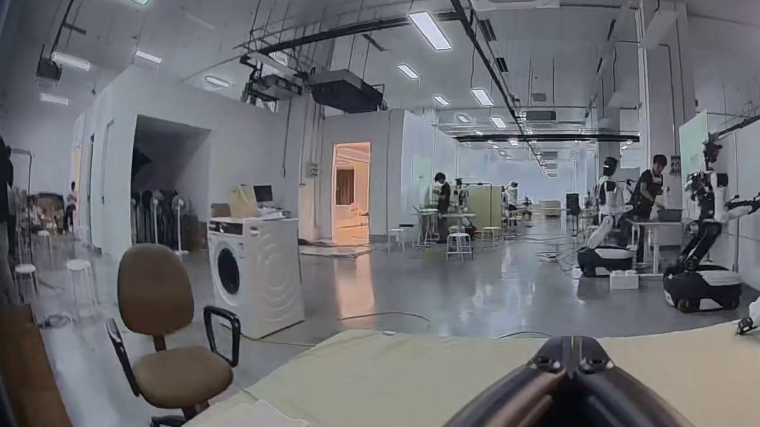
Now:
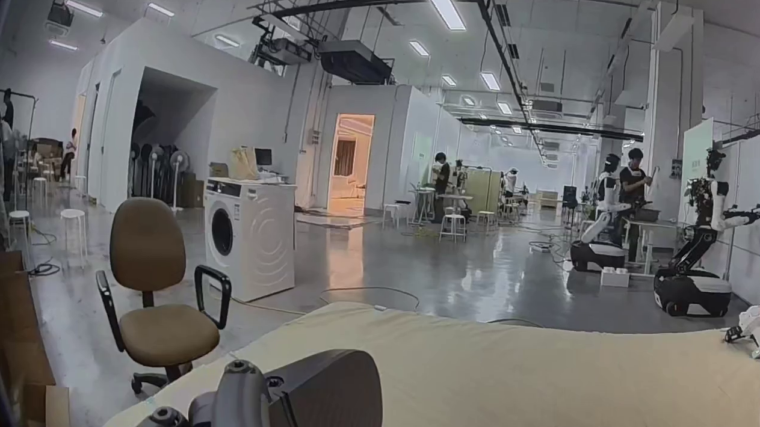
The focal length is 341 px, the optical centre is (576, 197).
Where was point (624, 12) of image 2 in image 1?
[608, 14]
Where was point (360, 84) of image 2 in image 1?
[353, 112]
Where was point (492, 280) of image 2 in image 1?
[503, 294]
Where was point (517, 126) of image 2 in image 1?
[513, 139]
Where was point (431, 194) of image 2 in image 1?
[434, 215]
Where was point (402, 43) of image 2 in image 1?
[391, 67]
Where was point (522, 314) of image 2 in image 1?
[535, 325]
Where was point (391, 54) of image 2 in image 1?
[380, 80]
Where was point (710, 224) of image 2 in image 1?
[713, 216]
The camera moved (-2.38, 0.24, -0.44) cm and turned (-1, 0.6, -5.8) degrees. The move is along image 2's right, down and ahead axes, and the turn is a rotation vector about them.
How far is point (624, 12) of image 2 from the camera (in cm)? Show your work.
In image 1: (608, 14)
Lens distortion: too large to triangulate
Depth by eye ≈ 664.2 cm
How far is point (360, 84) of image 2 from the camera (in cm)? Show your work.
In image 1: (353, 112)
Lens distortion: too large to triangulate
Depth by eye ≈ 639.5 cm
